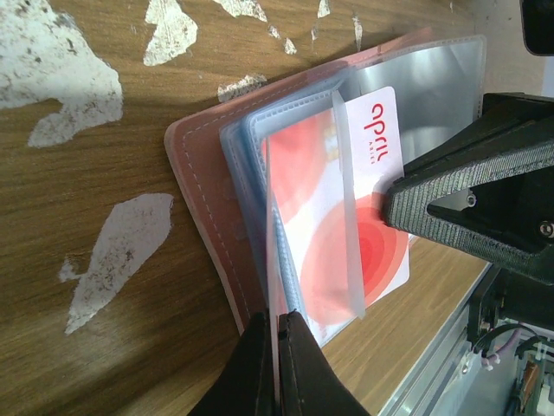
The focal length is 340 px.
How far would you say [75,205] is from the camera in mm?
72

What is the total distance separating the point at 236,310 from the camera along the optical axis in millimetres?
106

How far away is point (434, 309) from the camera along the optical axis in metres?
0.261

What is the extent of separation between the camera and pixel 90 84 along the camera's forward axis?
2.78 inches

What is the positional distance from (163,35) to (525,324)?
0.472 metres

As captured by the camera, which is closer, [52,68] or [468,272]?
[52,68]

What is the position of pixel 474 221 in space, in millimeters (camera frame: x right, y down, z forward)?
(85, 4, 144)

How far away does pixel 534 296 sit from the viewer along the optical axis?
368mm

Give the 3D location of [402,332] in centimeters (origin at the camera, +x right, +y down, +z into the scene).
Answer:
(8.2, 7.8, 21.9)

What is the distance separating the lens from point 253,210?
0.319 ft

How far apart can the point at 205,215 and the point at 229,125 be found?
25 millimetres

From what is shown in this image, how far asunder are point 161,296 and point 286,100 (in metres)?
0.064

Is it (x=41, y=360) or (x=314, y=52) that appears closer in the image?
(x=41, y=360)

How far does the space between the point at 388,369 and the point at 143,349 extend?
0.172 m

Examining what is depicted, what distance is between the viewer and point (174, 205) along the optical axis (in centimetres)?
8.9

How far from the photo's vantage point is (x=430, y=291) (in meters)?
0.250

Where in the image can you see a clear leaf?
(344, 199)

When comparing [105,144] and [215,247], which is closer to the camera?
[105,144]
